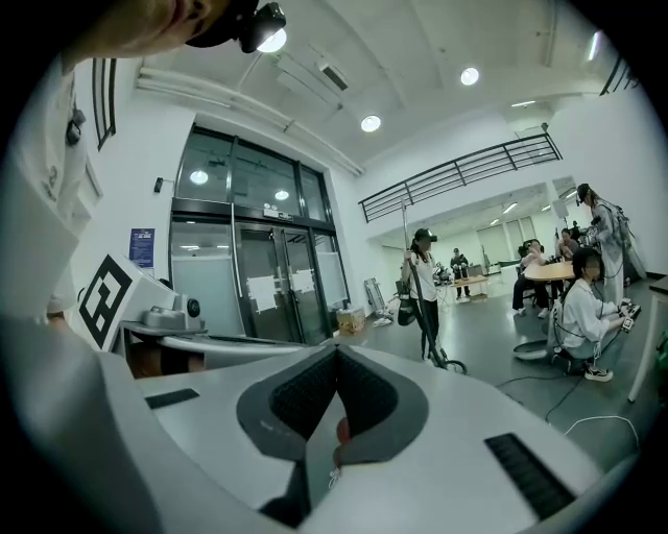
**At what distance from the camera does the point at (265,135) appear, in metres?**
I'd say 2.687 metres.

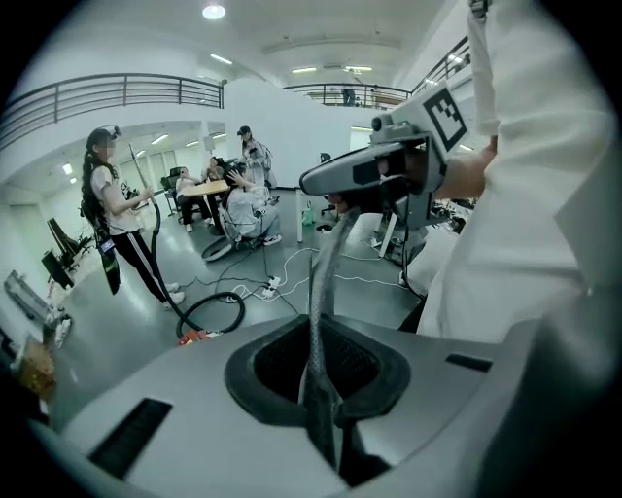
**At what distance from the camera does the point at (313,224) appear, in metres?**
I'd say 2.626 metres.

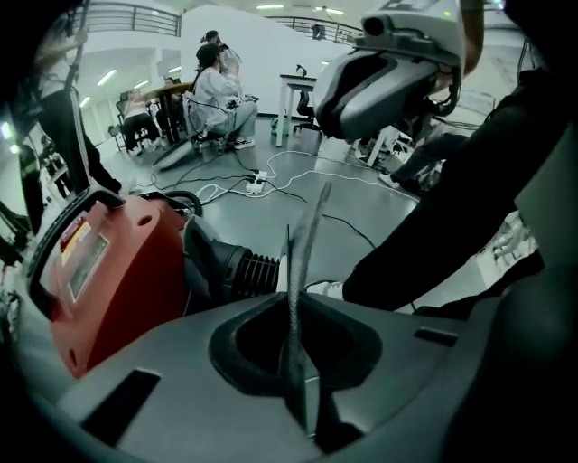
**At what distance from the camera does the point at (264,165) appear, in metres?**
I'd say 1.113 metres.

